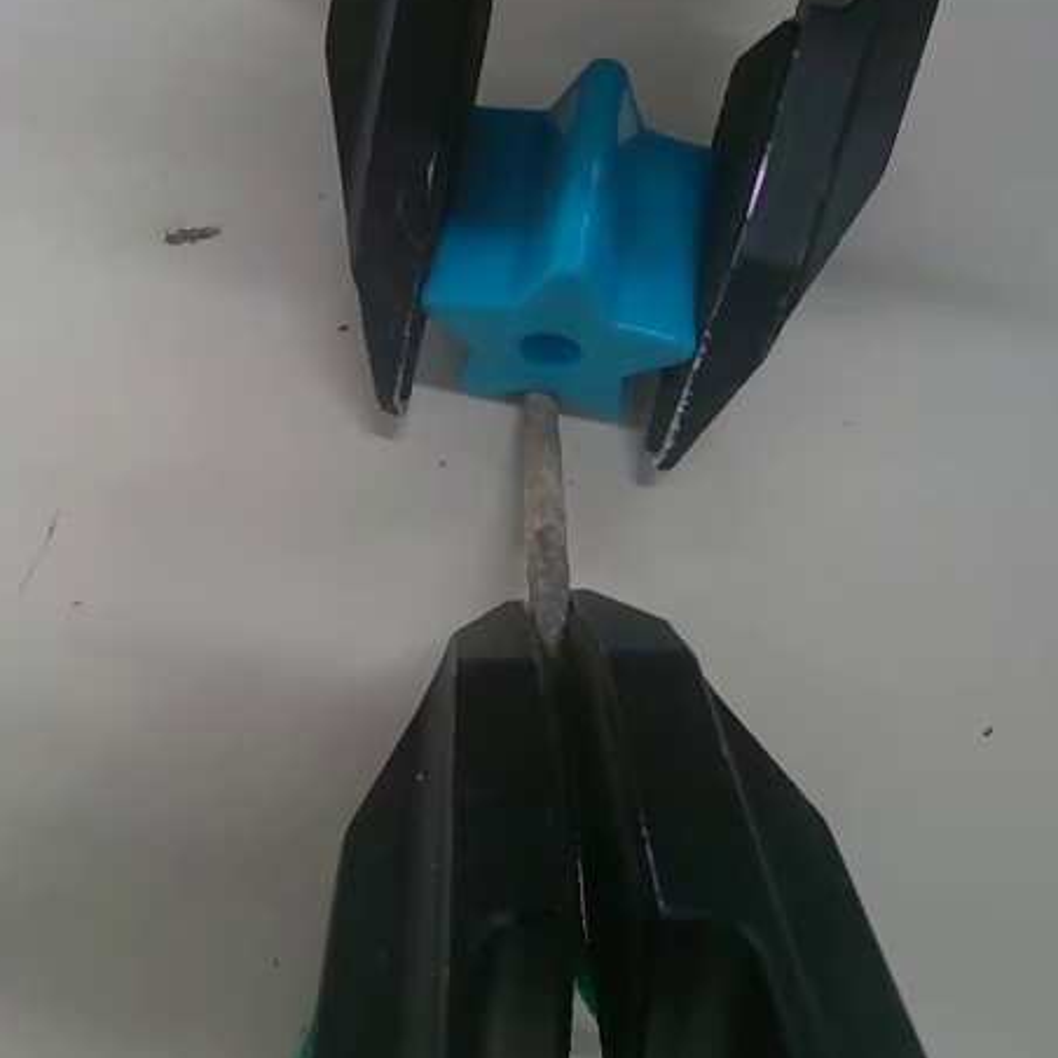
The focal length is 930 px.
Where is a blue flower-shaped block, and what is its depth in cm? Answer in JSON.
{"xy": [555, 246], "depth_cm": 9.8}
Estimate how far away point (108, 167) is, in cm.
13.0
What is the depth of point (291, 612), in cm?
10.9
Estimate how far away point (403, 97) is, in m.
0.10
